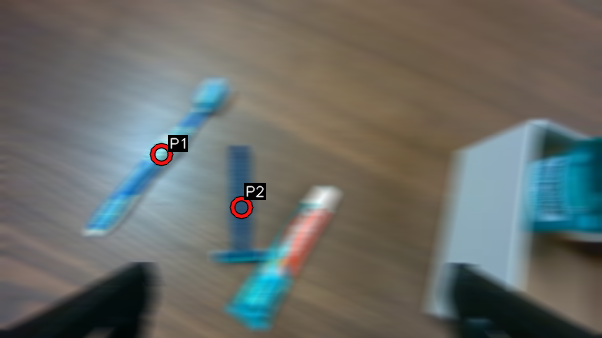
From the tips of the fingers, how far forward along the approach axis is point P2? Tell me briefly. 18.0 cm along the approach axis.
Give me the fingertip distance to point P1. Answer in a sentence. That's about 24.1 cm.
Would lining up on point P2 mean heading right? No.
